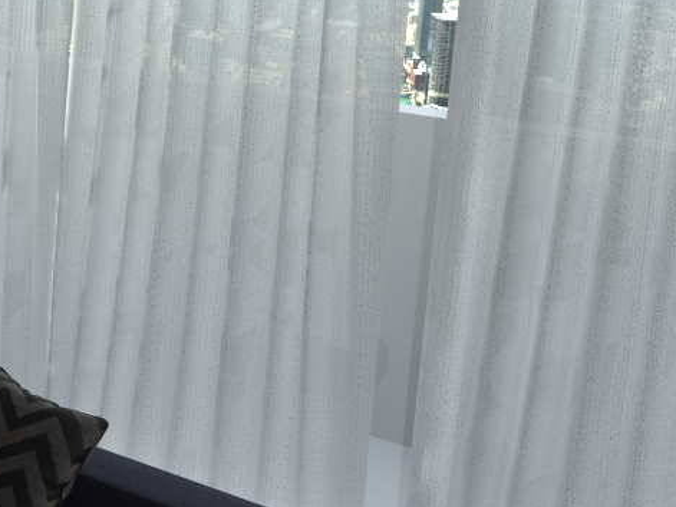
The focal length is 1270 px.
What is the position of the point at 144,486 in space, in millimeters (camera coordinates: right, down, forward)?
(-459, 547, 3034)

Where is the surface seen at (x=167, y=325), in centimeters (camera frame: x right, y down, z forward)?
(-50, 21, 371)

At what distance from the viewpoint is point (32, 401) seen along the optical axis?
10.2 ft

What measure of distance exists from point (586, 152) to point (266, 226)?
94 centimetres

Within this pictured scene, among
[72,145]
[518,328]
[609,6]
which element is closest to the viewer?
[609,6]

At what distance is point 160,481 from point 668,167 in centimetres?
138

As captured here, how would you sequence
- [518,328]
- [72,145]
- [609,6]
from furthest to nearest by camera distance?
[72,145] → [518,328] → [609,6]

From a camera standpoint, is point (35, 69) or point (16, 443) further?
point (35, 69)

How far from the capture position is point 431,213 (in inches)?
133

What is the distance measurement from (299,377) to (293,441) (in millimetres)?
192

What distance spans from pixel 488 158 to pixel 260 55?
704 millimetres

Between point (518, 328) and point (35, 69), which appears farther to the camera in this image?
point (35, 69)

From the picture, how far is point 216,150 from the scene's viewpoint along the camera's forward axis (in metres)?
3.54

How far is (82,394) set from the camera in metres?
3.87

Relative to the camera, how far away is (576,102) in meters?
2.97

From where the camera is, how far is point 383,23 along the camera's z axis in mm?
3257

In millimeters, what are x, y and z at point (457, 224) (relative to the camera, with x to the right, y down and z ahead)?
(289, -73, 3158)

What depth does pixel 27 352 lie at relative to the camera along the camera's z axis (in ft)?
13.1

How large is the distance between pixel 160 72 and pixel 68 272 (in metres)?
0.71

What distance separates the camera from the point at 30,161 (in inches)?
154

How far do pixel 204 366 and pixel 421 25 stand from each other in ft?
3.82

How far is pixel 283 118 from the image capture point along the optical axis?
11.4 feet
